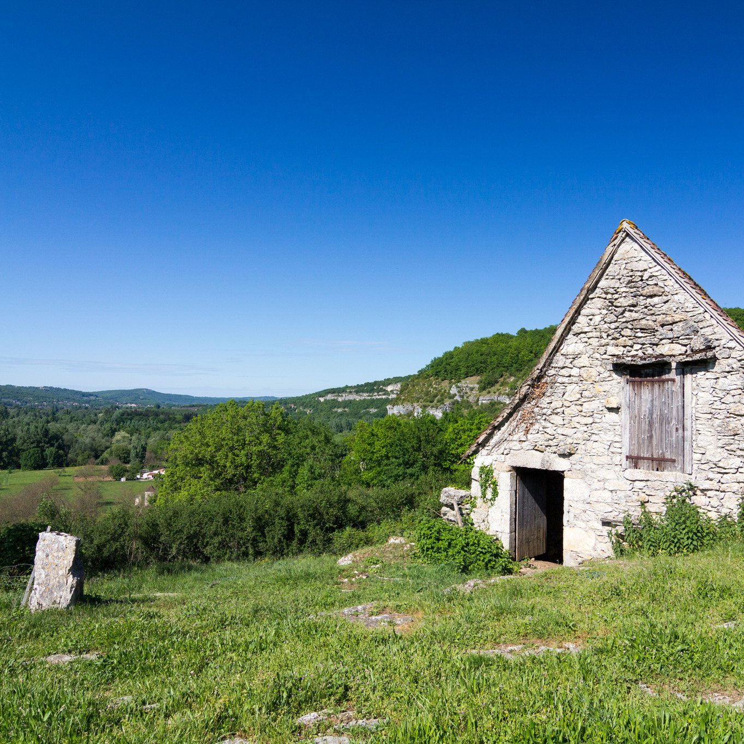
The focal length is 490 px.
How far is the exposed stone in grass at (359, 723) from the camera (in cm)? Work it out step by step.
Endpoints: (340, 724), (383, 724)
Physical span ≈ 29.6 cm
Span in the image = 383 - 340 = 43 px
Depth = focal length * physical span / span in the image = 490 * 29.6 / 43 = 337.3 cm
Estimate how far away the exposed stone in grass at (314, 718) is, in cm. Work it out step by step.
Endpoints: (298, 723), (328, 710)
Physical span ≈ 23.4 cm
Span in the image = sqrt((328 - 298)^2 + (723 - 710)^2) = 33 px
Depth = focal length * physical span / span in the image = 490 * 23.4 / 33 = 347.5 cm
